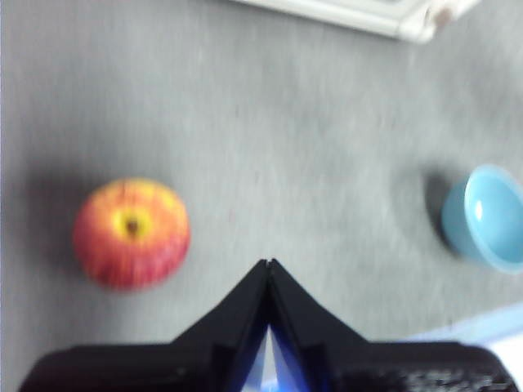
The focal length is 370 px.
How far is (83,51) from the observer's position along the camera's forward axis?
318 mm

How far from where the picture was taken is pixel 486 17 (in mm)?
673

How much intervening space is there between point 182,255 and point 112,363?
19.8cm

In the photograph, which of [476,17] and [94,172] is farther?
[476,17]

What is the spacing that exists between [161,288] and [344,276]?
0.180 metres

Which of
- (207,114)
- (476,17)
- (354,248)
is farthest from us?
(476,17)

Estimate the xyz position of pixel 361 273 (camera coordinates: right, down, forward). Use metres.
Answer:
(0.097, 0.079, 0.384)

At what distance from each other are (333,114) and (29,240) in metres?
0.322

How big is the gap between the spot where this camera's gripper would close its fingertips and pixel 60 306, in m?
0.203

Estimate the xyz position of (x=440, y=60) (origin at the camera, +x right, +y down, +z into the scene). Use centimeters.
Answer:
(25.9, -20.4, 56.1)

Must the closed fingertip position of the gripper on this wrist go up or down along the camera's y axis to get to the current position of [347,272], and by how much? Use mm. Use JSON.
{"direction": "down", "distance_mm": 47}

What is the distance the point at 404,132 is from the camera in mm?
477

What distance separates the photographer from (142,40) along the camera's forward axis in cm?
34.6

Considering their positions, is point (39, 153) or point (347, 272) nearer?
point (39, 153)

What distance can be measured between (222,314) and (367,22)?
1.536ft

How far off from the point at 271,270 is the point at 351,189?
0.306 m

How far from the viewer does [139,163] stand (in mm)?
312

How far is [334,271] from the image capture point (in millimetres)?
369

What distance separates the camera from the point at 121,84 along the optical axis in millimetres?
324

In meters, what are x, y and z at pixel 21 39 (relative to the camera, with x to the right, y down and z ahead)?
(-0.197, -0.126, 0.297)

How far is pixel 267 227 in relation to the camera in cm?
34.9

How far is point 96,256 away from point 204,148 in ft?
0.494

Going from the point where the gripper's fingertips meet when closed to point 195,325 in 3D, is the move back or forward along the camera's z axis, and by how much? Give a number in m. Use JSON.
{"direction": "back", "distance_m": 0.037}

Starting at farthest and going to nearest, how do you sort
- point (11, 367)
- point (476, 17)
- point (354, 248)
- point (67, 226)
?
point (476, 17) → point (354, 248) → point (67, 226) → point (11, 367)

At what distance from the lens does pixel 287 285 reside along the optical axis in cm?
10.8

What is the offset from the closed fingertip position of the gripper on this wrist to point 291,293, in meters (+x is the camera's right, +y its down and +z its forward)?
(0.006, -0.003, -0.021)

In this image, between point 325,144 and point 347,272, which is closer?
point 347,272
